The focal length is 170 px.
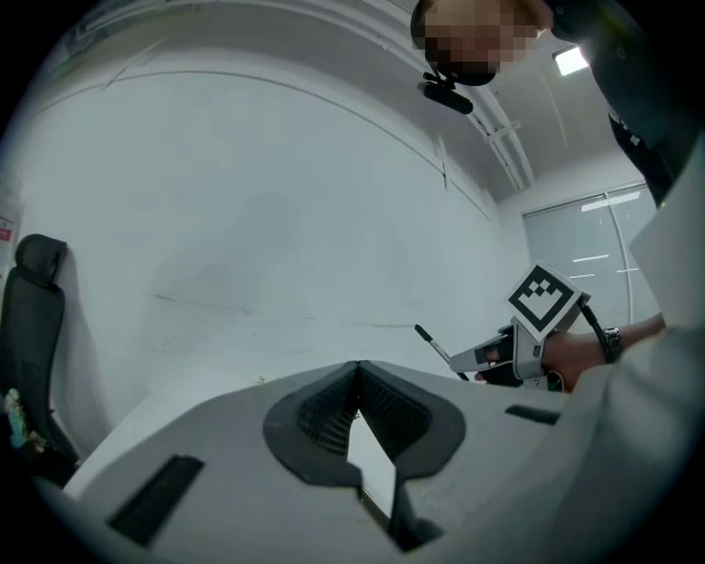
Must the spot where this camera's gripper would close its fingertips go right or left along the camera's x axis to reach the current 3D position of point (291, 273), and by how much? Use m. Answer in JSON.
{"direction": "left", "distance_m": 0.218}

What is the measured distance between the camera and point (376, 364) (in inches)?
4.07

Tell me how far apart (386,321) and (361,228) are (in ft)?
1.32

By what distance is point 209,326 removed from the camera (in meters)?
0.39

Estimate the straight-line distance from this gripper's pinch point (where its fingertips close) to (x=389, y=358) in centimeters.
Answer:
64.6

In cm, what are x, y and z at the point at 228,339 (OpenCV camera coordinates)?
(-38.0, 17.9, 41.3)

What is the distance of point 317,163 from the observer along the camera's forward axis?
2.007ft

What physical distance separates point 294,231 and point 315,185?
22.2 centimetres

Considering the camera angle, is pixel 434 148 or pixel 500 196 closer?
pixel 434 148

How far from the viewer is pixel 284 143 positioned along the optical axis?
54.7 centimetres

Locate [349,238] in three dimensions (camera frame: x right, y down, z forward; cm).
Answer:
(-2.1, -16.7, 64.5)

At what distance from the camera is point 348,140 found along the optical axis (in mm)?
703

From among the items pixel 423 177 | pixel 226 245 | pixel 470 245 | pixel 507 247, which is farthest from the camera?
pixel 507 247

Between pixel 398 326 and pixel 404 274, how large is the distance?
0.24 meters

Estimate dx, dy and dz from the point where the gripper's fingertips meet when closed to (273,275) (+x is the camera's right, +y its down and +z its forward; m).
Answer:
(-0.268, -0.068, 0.390)

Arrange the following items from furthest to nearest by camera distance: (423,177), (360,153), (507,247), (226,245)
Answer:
1. (507,247)
2. (423,177)
3. (360,153)
4. (226,245)

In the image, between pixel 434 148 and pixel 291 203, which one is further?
pixel 434 148

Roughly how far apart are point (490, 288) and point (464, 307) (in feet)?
1.96

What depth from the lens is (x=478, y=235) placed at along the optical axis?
4.170ft

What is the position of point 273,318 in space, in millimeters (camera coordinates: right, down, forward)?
(-256, 121, 486)

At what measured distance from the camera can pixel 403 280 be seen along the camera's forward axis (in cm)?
75.6

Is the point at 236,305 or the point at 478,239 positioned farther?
the point at 478,239

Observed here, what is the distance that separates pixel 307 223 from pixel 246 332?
42.0cm

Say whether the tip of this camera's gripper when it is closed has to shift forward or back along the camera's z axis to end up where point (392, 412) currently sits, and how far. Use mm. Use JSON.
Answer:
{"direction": "back", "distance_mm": 38}

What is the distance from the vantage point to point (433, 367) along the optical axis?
804mm

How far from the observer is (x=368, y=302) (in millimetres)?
654

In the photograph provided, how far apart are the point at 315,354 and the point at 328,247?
383 mm
